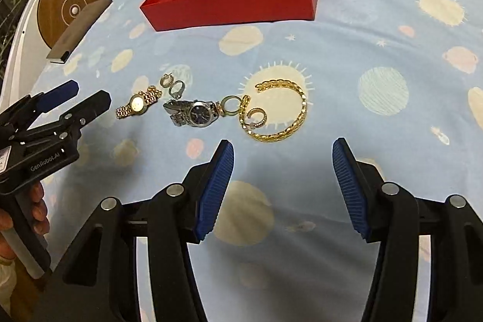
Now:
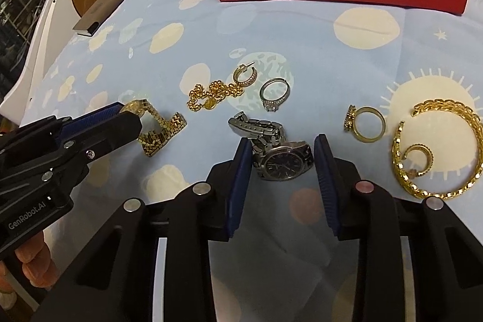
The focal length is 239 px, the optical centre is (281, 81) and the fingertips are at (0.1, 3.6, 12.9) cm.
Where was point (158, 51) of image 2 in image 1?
[117, 70]
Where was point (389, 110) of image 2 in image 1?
[243, 90]
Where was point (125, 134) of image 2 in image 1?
[102, 104]
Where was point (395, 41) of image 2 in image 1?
[256, 46]
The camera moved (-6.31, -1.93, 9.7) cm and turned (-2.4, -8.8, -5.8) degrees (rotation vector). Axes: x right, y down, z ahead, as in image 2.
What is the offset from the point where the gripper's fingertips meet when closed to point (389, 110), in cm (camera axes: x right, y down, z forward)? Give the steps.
Match in image 1: (243, 90)
Lens distortion: too large to triangulate
Depth ≈ 12.5 cm
Right of the camera ≈ 6.1 cm
Down from the camera ≈ 1.7 cm
Offset = (right, down, depth) - fingertips = (6.1, 1.7, 12.5) - (0.1, 3.6, 12.9) = (6.0, -1.9, -0.4) cm
Between the fingers? no
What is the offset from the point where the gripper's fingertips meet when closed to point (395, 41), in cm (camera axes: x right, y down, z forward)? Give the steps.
Match in image 1: (256, 46)
Lens distortion: too large to triangulate
Depth ≈ 15.2 cm
Right of the camera ≈ 7.9 cm
Down from the camera ≈ -2.8 cm
Offset = (right, down, depth) - fingertips = (7.9, -2.8, 15.2) - (0.1, 3.6, 12.9) = (7.8, -6.4, 2.3) cm
Between the fingers? no
